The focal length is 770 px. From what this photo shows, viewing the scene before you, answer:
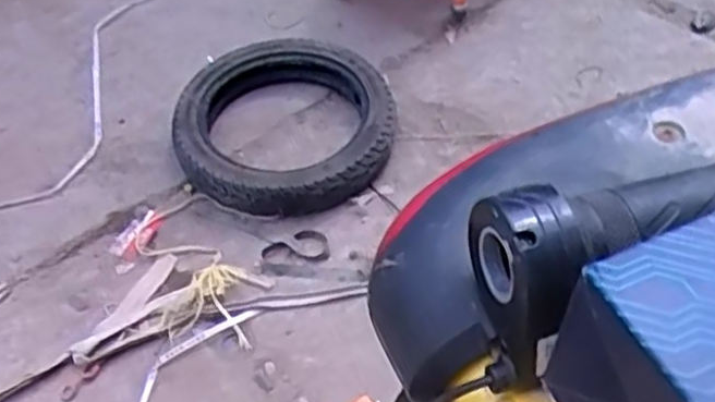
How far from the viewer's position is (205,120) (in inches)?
46.81

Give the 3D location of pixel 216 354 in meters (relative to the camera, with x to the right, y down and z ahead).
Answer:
(-0.180, 0.196, 0.965)

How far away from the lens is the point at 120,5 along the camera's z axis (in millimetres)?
1299

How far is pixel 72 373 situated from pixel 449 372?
0.761 m

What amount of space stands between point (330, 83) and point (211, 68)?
0.630ft

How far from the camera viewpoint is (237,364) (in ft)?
3.155

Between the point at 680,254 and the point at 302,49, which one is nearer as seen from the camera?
the point at 680,254

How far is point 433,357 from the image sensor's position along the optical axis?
0.286 meters

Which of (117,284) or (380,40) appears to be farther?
(380,40)

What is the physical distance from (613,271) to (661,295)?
0.44 inches

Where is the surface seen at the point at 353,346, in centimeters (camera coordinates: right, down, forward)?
(-0.5, 18.7, 97.4)

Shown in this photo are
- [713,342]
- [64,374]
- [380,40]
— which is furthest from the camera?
[380,40]

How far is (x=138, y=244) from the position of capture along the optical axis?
3.528 ft

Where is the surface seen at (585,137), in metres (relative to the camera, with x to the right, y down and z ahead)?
(0.098, -0.027, 0.336)

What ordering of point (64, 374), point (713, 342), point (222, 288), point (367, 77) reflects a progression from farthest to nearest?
point (367, 77), point (222, 288), point (64, 374), point (713, 342)

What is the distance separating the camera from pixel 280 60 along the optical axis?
1.231m

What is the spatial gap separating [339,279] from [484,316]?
758mm

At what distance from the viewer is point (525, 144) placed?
338 mm

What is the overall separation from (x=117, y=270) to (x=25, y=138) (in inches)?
10.44

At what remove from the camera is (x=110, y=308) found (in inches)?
39.18

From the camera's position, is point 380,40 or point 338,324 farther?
point 380,40

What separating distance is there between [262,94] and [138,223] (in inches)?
11.87

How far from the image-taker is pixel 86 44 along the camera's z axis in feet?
4.256
